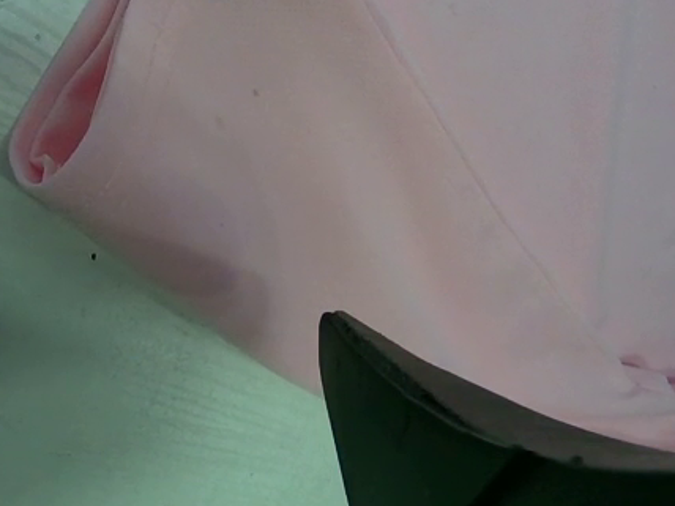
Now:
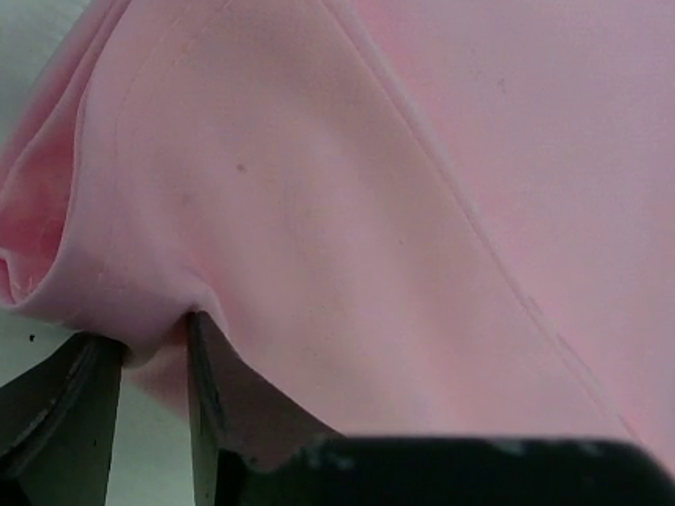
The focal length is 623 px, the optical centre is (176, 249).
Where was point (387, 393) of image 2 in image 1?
[386, 285]
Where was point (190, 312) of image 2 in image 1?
moved
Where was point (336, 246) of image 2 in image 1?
[340, 151]
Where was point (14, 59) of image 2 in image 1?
out of view
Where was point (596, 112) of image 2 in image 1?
[527, 26]
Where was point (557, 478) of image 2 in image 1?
on the gripper
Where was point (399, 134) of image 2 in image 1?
[382, 49]
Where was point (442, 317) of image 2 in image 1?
[425, 213]
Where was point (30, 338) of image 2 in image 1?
[90, 254]
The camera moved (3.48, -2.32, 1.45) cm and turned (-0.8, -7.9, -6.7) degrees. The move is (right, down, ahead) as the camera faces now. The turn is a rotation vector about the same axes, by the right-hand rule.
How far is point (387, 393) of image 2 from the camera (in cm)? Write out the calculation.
In image 1: (386, 285)
Lens distortion: small
With the camera's turn undone = (386, 285) rotated by (0.8, 7.9, 6.7) degrees = (481, 309)
Shift in x = 481 - 387 = 94 px
Pixels from centre = 481 - 176 = 305 px
Depth = (focal length * move right - pixels from centre * move ahead) / shift = (623 * 3.48 - 305 * 1.45) / 94 = (2168.04 - 442.25) / 94 = 1725.79 / 94 = 18.4 cm
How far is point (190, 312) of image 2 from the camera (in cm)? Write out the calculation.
In image 1: it moved, so can't triangulate
Estimated depth: about 14.5 cm
